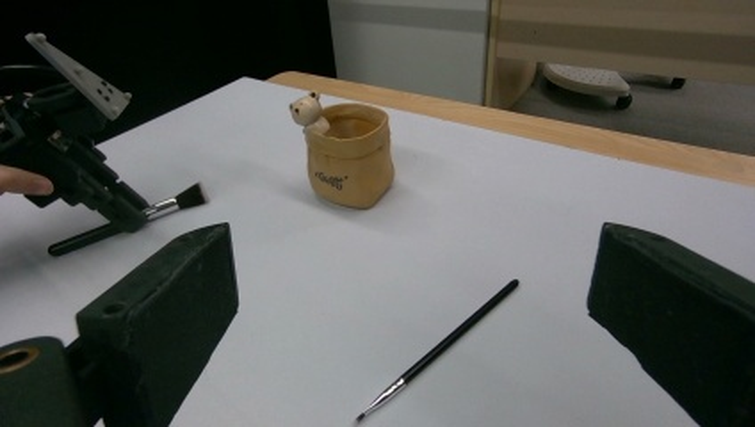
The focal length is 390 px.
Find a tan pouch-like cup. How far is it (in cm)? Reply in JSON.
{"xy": [349, 164], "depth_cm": 33.8}
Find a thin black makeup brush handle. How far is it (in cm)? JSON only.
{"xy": [105, 230], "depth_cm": 37.2}
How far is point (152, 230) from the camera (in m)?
0.380
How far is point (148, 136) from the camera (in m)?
0.548
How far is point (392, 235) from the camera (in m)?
0.340
